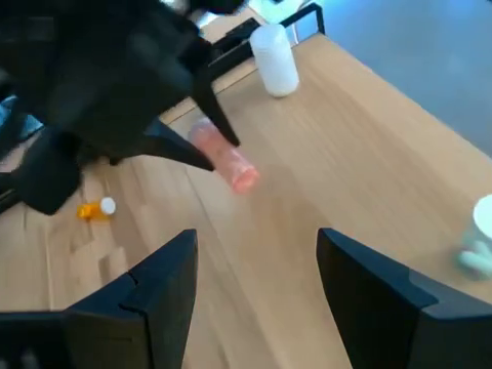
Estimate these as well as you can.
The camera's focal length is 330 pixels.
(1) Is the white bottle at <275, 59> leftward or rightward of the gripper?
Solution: right
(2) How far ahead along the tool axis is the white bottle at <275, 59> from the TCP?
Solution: 21.7 centimetres
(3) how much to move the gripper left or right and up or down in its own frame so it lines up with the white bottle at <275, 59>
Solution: 2.7 centimetres to the right / 5.6 centimetres up
